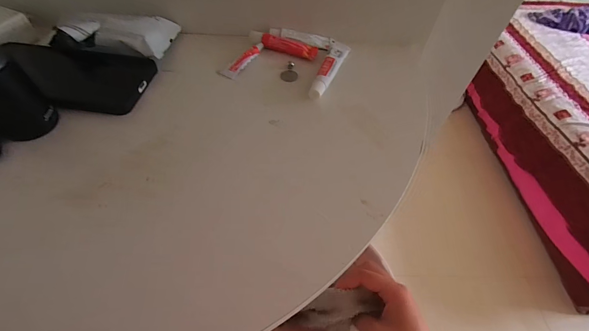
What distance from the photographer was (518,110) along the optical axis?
174.5 cm

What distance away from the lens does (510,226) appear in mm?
1658

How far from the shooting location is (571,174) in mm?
1443

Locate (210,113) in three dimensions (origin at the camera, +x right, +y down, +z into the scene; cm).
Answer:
(-8.1, -5.0, 27.2)

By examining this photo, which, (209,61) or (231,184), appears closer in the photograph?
(231,184)

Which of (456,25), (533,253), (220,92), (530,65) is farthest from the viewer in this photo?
(530,65)

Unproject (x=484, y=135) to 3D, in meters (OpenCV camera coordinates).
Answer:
(1.372, -0.217, 2.040)

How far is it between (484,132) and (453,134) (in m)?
0.250

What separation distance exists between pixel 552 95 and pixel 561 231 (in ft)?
2.513

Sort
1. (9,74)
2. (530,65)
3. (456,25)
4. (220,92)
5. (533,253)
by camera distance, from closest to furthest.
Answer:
(9,74) → (220,92) → (456,25) → (533,253) → (530,65)

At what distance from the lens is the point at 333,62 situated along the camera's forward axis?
0.312m

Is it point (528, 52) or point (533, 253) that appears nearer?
point (533, 253)

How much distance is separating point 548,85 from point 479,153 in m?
0.527

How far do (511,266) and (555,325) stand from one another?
0.292 meters

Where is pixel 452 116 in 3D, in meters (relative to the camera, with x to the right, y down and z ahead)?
(1.227, -0.379, 2.189)

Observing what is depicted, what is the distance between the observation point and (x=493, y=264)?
158.0 centimetres

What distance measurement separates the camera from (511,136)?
1.804 metres

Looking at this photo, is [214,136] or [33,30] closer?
[214,136]

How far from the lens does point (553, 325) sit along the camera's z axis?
1.317m

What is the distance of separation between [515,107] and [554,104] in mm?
201

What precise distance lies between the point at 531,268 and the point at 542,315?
0.240 meters

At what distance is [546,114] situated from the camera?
156.9 centimetres

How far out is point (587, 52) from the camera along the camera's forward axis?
78.03 inches
